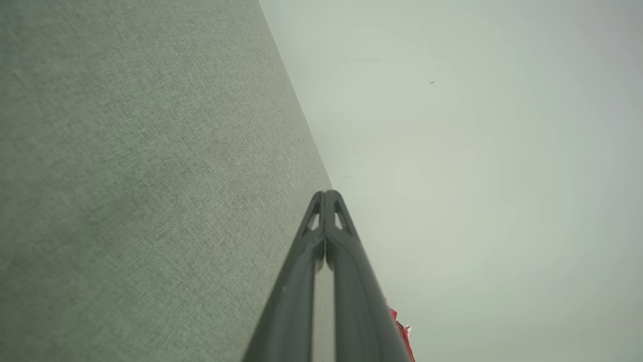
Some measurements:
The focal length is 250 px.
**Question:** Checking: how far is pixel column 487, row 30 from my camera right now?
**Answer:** 48.1 centimetres

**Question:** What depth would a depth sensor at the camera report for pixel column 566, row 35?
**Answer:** 42.1 centimetres

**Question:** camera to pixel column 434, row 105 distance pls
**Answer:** 54.5 centimetres

